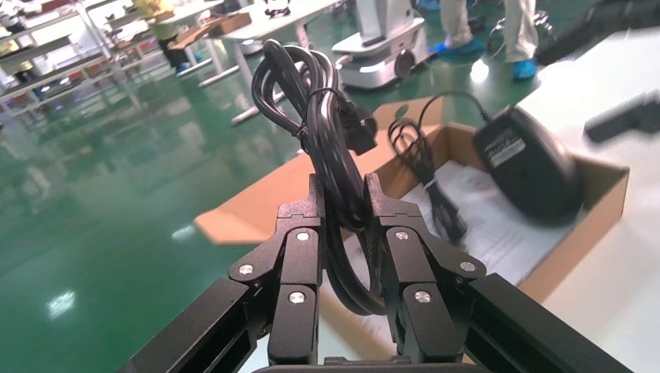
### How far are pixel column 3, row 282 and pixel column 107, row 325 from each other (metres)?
About 1.005 metres apart.

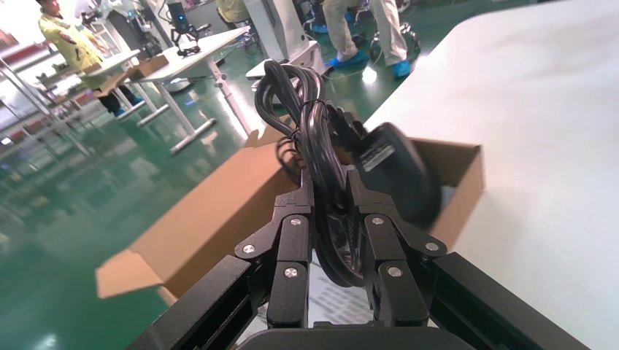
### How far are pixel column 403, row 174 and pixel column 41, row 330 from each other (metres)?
About 2.099 metres apart.

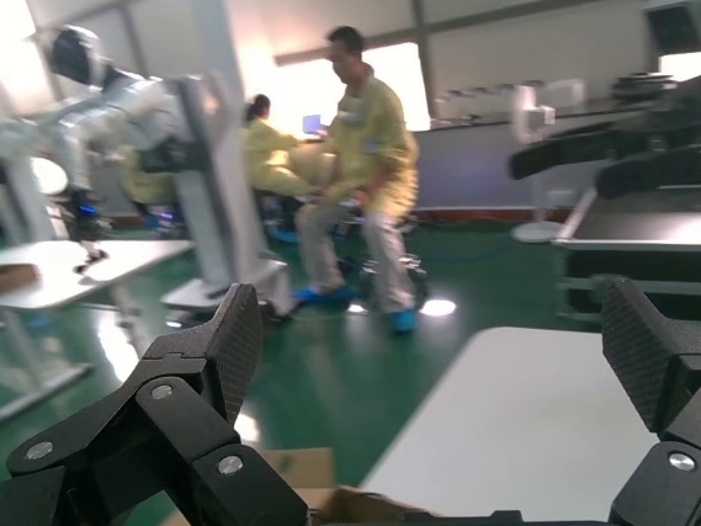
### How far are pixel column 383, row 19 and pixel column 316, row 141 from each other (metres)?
About 1.061 metres apart.

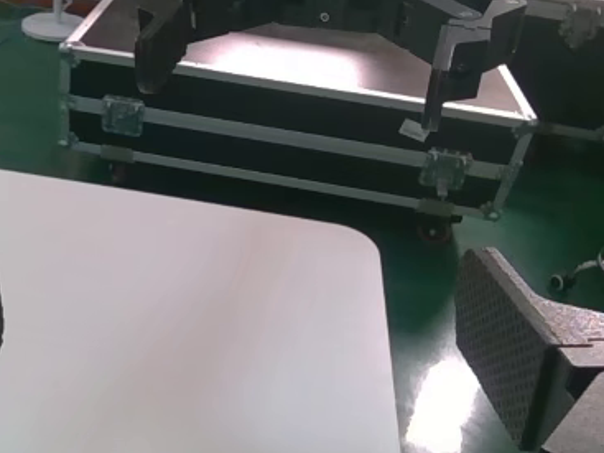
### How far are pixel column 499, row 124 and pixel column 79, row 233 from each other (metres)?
About 1.502 metres apart.

